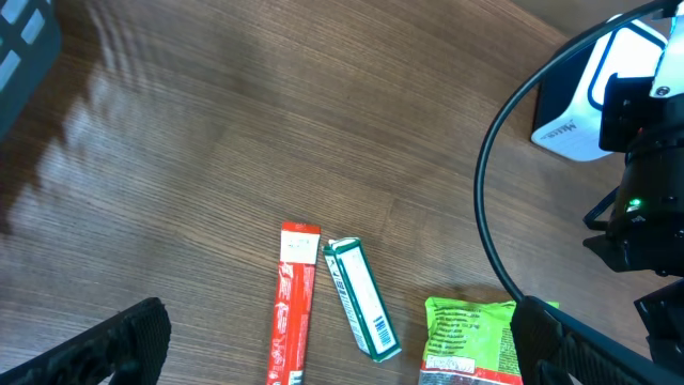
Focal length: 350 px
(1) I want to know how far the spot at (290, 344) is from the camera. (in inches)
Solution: 10.7
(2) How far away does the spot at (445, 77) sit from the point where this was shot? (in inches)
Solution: 14.4
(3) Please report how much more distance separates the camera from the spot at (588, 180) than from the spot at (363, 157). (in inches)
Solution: 3.2
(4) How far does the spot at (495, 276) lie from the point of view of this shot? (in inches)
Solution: 13.7
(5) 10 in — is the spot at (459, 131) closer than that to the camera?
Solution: No
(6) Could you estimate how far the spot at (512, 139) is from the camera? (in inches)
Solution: 15.0
